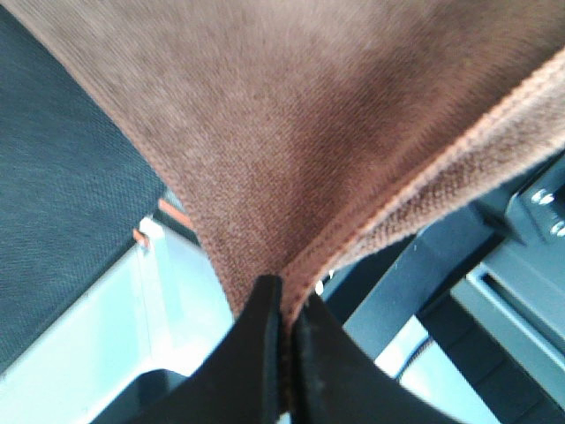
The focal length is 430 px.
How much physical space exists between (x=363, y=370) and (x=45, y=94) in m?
0.17

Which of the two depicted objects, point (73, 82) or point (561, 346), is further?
point (561, 346)

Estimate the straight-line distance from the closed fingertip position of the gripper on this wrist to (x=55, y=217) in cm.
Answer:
13.7

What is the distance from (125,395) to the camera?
26.1cm

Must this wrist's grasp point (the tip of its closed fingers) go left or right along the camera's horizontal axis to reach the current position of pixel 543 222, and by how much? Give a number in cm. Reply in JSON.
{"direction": "right", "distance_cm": 16.7}

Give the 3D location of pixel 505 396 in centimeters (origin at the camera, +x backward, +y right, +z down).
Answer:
(-31.2, 16.0, 14.5)

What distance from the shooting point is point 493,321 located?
425 millimetres

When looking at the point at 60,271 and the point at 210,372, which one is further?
the point at 60,271

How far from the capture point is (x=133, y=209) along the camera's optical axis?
217mm

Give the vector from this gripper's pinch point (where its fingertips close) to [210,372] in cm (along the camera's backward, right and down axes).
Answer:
(4.8, -1.2, -0.2)

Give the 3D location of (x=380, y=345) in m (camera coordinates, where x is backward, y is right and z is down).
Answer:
(-0.365, 0.083, 0.127)

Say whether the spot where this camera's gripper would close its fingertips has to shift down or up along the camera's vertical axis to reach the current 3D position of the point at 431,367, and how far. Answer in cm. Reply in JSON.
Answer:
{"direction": "down", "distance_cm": 13.7}

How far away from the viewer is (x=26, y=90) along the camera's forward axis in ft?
0.57

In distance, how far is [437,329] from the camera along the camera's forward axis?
373mm

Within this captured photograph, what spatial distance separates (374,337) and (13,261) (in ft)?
0.87

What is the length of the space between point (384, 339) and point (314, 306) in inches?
11.57

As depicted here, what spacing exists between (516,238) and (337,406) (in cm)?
29.3

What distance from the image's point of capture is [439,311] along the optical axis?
381mm

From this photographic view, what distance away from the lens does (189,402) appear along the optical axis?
0.06 metres

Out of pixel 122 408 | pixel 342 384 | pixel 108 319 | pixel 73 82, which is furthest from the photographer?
pixel 108 319

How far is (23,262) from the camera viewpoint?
21.3cm

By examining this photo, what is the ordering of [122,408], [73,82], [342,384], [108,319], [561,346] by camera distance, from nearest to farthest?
1. [342,384]
2. [73,82]
3. [122,408]
4. [561,346]
5. [108,319]

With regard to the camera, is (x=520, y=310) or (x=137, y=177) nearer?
(x=137, y=177)

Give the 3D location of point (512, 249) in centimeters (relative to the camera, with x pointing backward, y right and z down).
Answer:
(-37.5, 19.8, 4.8)

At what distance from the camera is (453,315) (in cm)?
37.1

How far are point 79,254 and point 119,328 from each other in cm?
67.0
